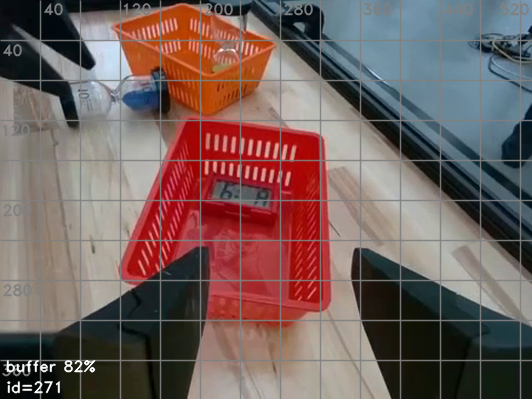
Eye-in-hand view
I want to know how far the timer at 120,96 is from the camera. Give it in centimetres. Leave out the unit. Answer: 37.5
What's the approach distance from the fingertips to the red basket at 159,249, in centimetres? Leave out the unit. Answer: 11.4
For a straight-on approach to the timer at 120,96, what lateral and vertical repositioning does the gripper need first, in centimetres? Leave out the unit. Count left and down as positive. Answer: 14.5, -2.6
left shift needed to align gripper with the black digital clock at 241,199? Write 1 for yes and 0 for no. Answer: 1
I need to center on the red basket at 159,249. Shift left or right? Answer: left
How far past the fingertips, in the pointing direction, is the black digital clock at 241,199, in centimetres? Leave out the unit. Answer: 17.8
